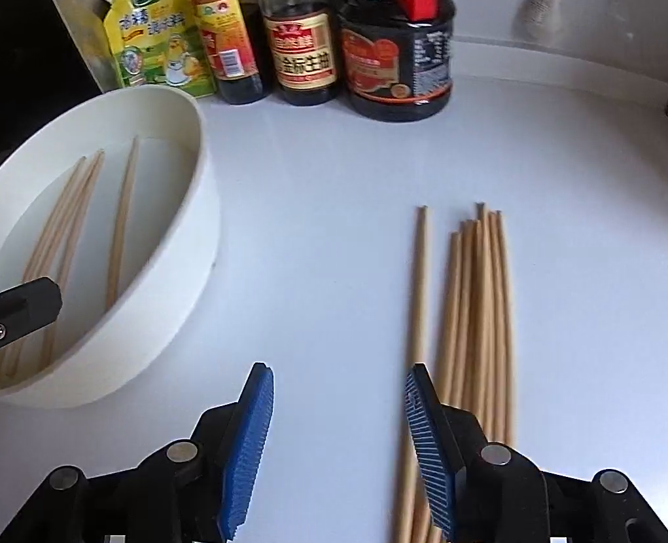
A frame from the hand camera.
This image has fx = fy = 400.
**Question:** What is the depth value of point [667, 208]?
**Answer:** Point [667, 208] sits about 0.267 meters away.

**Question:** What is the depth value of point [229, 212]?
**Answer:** Point [229, 212] sits about 0.316 meters away.

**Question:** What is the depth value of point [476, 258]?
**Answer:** Point [476, 258] sits about 0.260 meters away.

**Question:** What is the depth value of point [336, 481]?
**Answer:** Point [336, 481] sits about 0.202 meters away.

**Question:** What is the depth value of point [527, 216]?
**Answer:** Point [527, 216] sits about 0.279 meters away.

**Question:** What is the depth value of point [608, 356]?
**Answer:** Point [608, 356] sits about 0.214 meters away.

